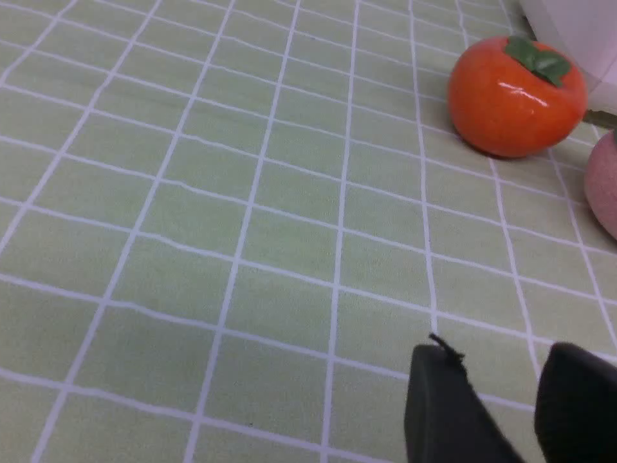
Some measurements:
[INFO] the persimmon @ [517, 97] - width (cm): 8
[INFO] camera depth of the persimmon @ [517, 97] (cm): 34
